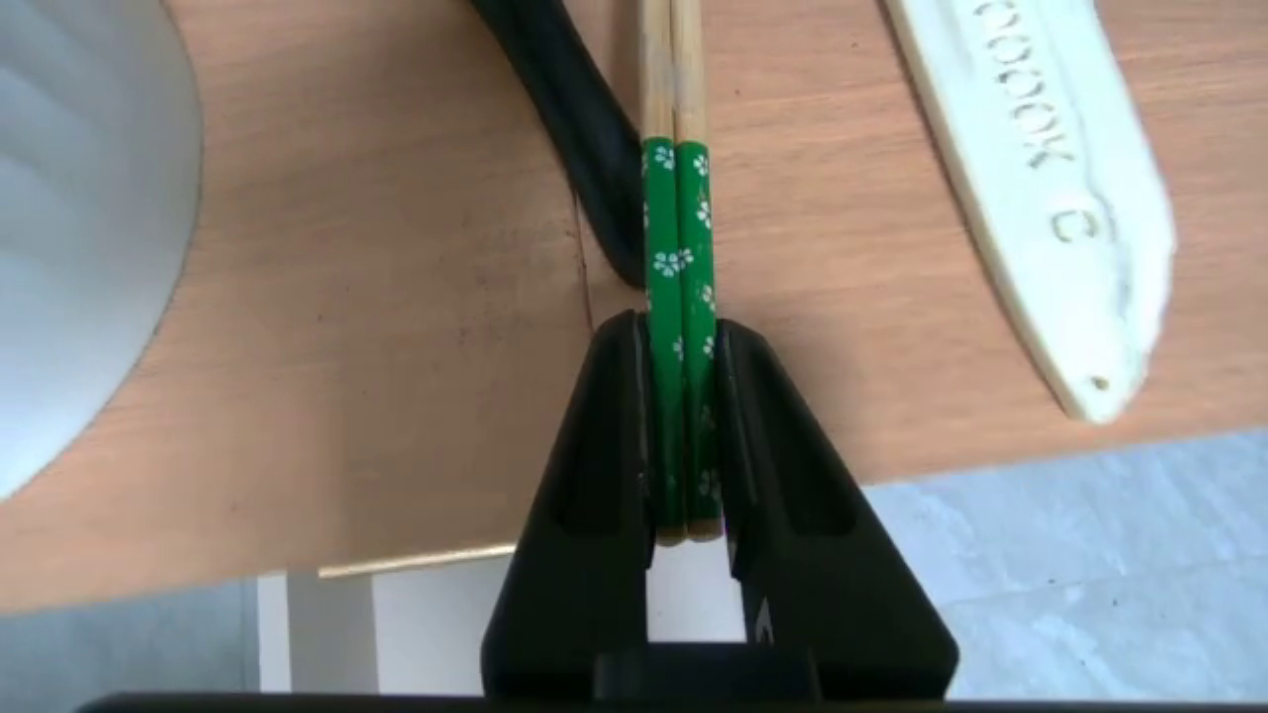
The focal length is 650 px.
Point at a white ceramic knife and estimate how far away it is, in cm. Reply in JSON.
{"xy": [1041, 189], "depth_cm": 14.7}
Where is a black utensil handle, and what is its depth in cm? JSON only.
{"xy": [565, 129], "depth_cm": 15.4}
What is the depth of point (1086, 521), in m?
0.909
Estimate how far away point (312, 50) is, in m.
0.163
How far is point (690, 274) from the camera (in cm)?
11.9
